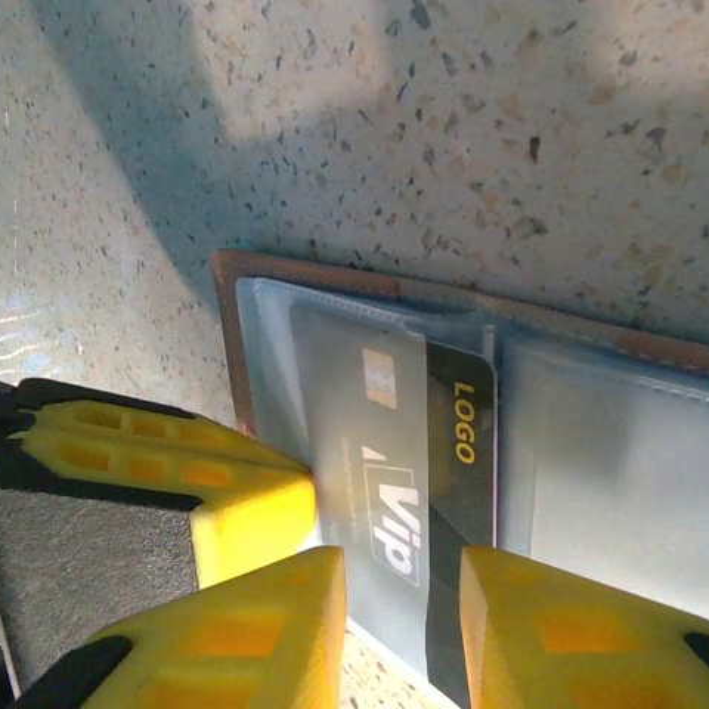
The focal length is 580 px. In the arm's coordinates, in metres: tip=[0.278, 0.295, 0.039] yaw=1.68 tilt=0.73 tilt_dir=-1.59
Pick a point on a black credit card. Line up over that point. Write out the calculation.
Black credit card: pixel (458, 443)
Going straight down, the gripper lands at: (480, 510)
Gap right in the image ~ -0.005 m
Gap up in the image ~ 0.013 m
Image right, in the arm's axes = (cos(yaw), sin(yaw)) = (cos(1.68), sin(1.68)) = (-0.109, 0.994)
Image up, in the arm's axes = (-sin(yaw), cos(yaw)) = (-0.994, -0.109)
Move = gap right * image right + gap up * image up = -0.005 * (-0.109, 0.994) + 0.013 * (-0.994, -0.109) = (-0.012, -0.006) m
New position = tip + move = (0.278, 0.295) + (-0.012, -0.006) = (0.266, 0.289) m
Distance to move = sqrt((-0.012)**2 + (-0.006)**2) = 0.013 m
Lined up before moving (within 0.02 m)? 0.013 < 0.02, so yes
